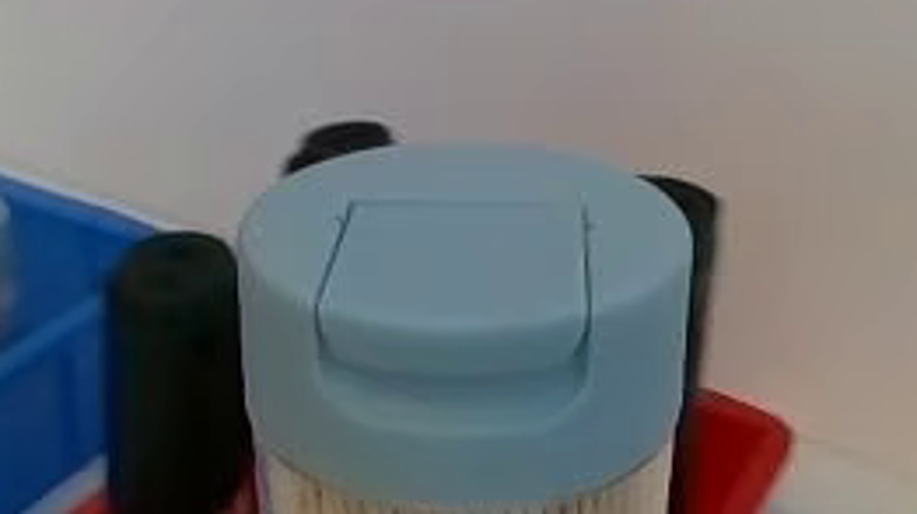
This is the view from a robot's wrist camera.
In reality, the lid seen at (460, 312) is 4.3 centimeters wide.
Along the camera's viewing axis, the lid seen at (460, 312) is 12.4 centimeters out.
